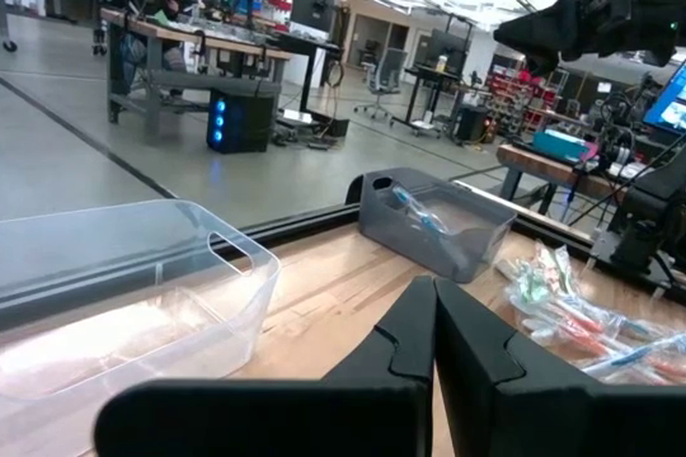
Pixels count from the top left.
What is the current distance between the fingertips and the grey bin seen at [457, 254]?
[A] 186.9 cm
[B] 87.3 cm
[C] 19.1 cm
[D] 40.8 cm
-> D
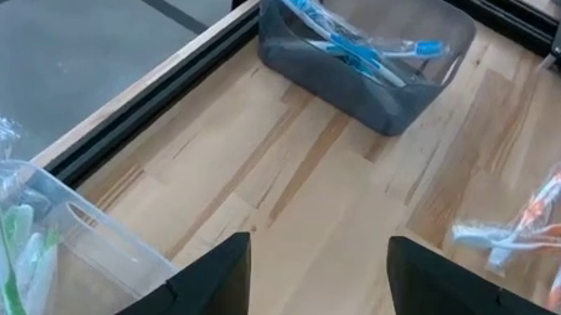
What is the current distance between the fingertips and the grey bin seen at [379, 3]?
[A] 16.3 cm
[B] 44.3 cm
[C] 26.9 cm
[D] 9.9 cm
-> B
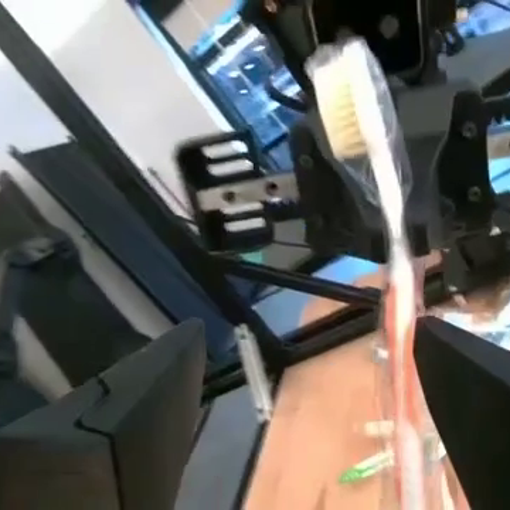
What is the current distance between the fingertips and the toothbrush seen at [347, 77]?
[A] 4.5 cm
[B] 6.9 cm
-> B
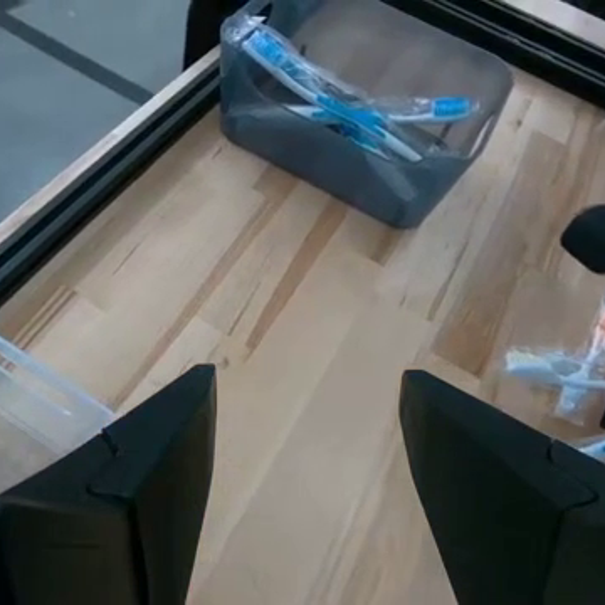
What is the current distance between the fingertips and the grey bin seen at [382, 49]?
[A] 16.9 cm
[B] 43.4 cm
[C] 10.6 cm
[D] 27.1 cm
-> B
